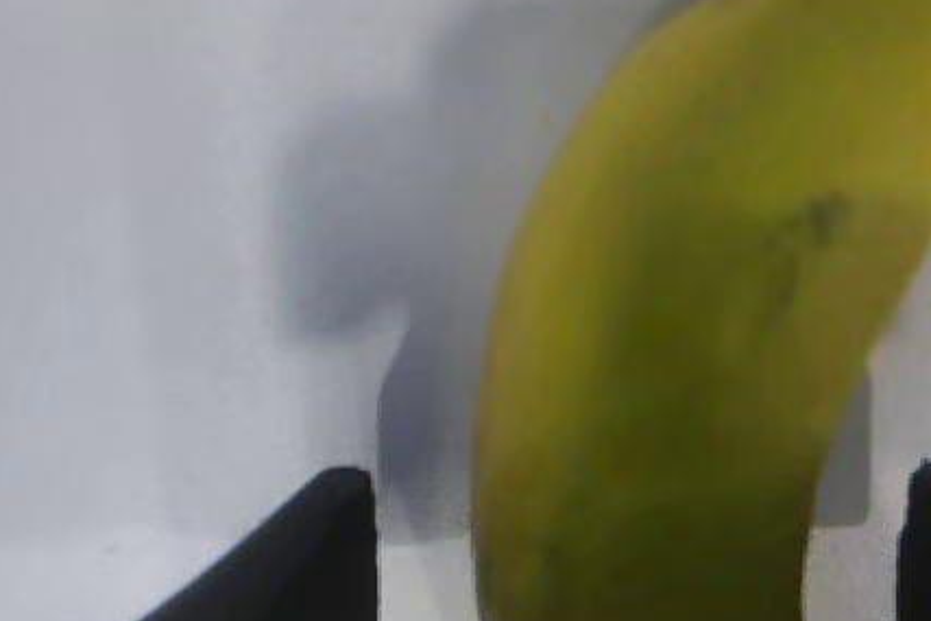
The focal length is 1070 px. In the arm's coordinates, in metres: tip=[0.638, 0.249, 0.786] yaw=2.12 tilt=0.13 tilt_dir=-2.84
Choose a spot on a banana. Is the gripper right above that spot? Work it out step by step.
Banana: pixel (685, 425)
Going straight down, the gripper lands at: (639, 544)
Gap right in the picture: about 0.003 m
Gap up in the picture: about 0.025 m
Picture right, in the arm's axes = (cos(yaw), sin(yaw)) = (cos(2.12), sin(2.12)) = (-0.522, 0.853)
Picture up, in the arm's axes = (-sin(yaw), cos(yaw)) = (-0.853, -0.522)
Move = gap right * picture right + gap up * picture up = 0.003 * (-0.522, 0.853) + 0.025 * (-0.853, -0.522) = (-0.023, -0.010) m
Goal = tip + move = (0.638, 0.249) + (-0.023, -0.010) = (0.615, 0.239) m
Length of the move = sqrt((-0.023)^2 + (-0.010)^2) = 0.025 m
Lined up (within 0.02 m)? 0.025 >= 0.02, so no
